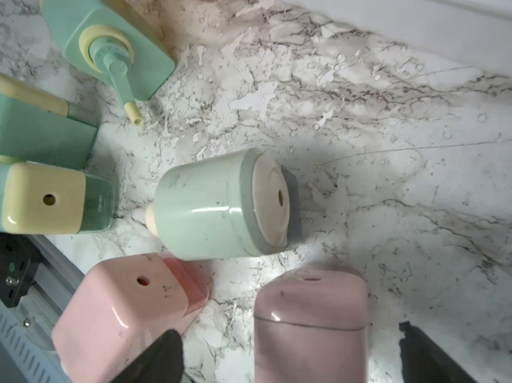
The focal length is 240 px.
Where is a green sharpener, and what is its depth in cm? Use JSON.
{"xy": [222, 203], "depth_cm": 12.2}
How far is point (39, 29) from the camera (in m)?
0.35
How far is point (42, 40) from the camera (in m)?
0.35
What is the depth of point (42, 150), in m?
0.24
